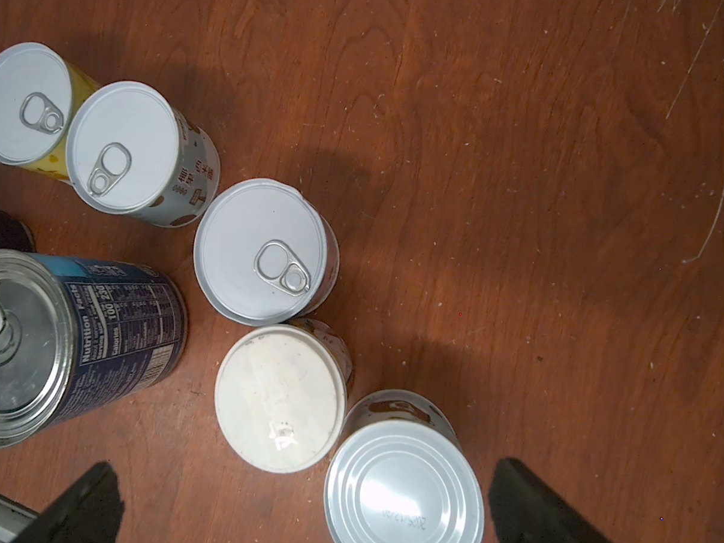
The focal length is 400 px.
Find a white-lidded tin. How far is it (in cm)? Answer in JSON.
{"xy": [401, 488], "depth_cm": 19.4}
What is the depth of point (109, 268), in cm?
23.6
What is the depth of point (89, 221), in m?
0.311
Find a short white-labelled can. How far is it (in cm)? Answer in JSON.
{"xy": [142, 158], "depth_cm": 23.8}
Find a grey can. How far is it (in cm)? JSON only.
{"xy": [45, 335], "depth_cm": 18.6}
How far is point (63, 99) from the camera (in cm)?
25.2
